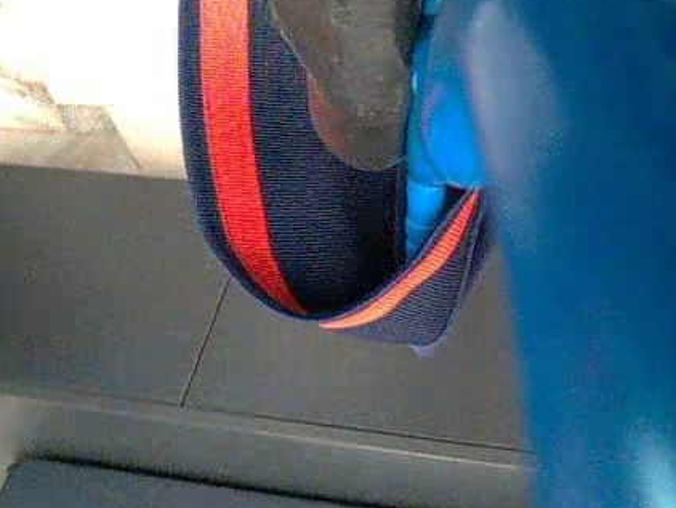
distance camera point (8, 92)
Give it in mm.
1091
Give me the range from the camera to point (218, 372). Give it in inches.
26.8
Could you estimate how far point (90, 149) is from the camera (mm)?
1155
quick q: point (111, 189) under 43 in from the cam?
yes
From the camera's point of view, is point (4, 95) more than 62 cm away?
yes
